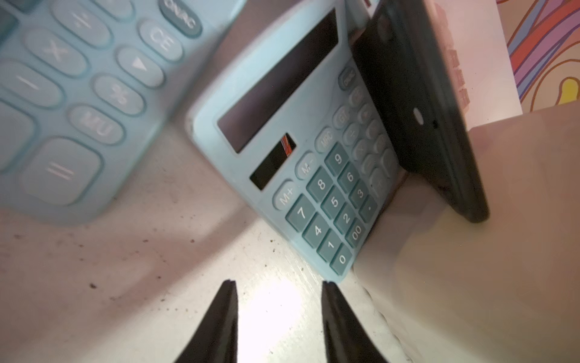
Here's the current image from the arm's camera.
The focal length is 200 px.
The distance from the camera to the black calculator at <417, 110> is 107 millimetres.
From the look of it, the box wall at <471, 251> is 106 millimetres from the camera.
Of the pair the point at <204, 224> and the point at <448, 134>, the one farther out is the point at <204, 224>.
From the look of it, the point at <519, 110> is 391 millimetres from the camera.
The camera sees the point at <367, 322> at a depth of 174 millimetres.
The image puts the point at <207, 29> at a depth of 96 millimetres.
